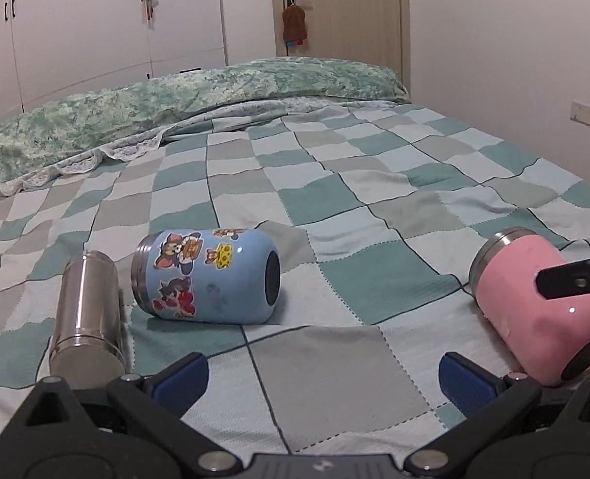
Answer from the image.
Question: Ranking point (460, 364) and point (232, 317) by distance from the camera, which comes out farther? Answer in a sentence.
Answer: Point (232, 317) lies farther out.

Question: For point (80, 49) and point (500, 371), whose distance to the camera is larger? Answer in a sentence.
Answer: Point (80, 49) is further.

Question: Is point (126, 217) more distant from the camera than 100 cm?
Answer: no

Question: Can you estimate how far point (126, 217) is from point (500, 371)? Tell me briefly.
Answer: Approximately 54.2 cm.

Question: In terms of depth, which comes first from the camera: point (52, 241) or point (405, 427)? Tell me briefly.
Answer: Point (405, 427).

Question: how far apart point (232, 317) and point (52, 241)
Tell me briefly.
Answer: Roughly 41.9 cm.

Question: Measure how far point (405, 427) and point (460, 364) are from each other. Answer in a sentence.
Answer: It comes to 11.2 cm.

